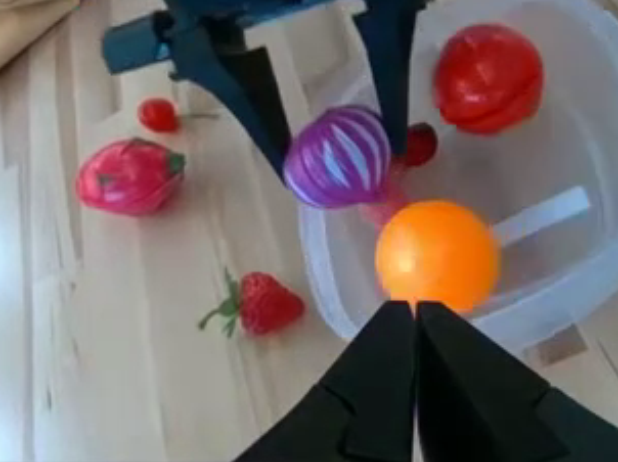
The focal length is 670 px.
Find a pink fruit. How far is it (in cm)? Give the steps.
Pixel: (123, 172)
Edge pixels: (83, 164), (176, 188)
Size in pixels = √((176 − 83)² + (188 − 164)²) = 96 px
Physical size ≈ 5.7 cm
Distance from the camera = focal length × physical size ÷ size in pixels = 670 × 5.7 ÷ 96 = 39.8 cm
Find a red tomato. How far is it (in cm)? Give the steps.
Pixel: (492, 78)
Edge pixels: (432, 78), (543, 78)
Size in pixels = 543 − 432 = 111 px
Physical size ≈ 5.1 cm
Distance from the camera = focal length × physical size ÷ size in pixels = 670 × 5.1 ÷ 111 = 30.8 cm
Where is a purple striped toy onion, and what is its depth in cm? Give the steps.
Pixel: (340, 156)
Edge pixels: (283, 166), (390, 149)
Size in pixels = √((390 − 283)² + (166 − 149)²) = 108 px
Physical size ≈ 4.7 cm
Distance from the camera = focal length × physical size ÷ size in pixels = 670 × 4.7 ÷ 108 = 29.2 cm
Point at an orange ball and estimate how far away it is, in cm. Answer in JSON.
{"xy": [434, 252], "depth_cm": 27.6}
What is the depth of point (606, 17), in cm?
34.9
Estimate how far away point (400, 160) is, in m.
0.30
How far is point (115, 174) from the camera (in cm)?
39.5
